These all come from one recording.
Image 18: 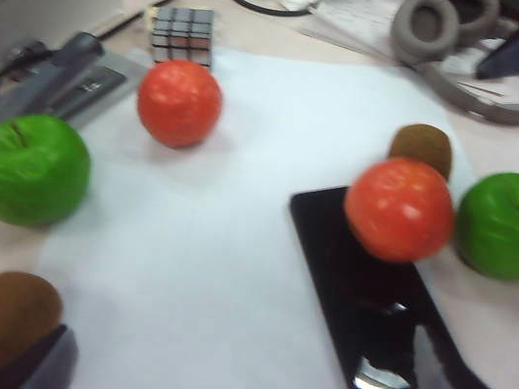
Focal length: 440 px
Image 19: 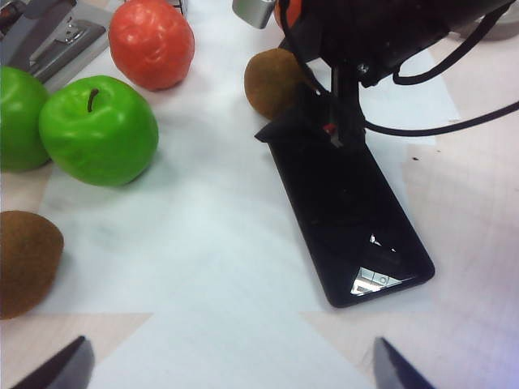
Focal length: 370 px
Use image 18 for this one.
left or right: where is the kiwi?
Right.
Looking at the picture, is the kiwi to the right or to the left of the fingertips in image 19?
Left.
